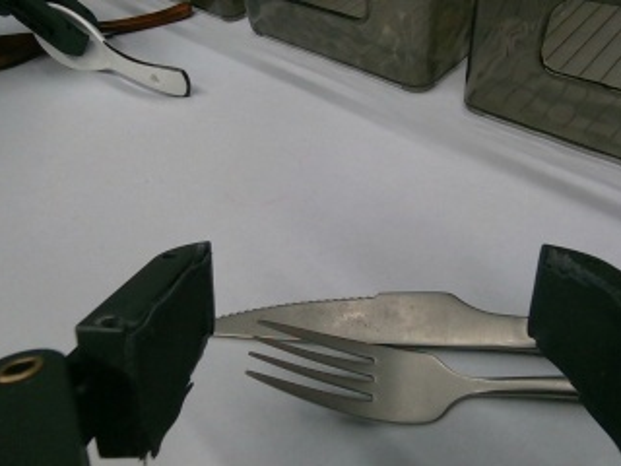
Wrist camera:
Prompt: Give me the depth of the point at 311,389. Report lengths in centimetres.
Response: 13.4 cm

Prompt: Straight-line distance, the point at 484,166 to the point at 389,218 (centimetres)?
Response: 5.1 cm

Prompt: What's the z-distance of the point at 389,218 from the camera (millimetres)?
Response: 173 mm

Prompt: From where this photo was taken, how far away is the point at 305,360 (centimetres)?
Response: 14.1 cm

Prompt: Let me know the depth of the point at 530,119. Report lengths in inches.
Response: 7.4 in

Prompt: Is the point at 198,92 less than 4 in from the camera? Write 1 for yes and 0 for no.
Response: 0

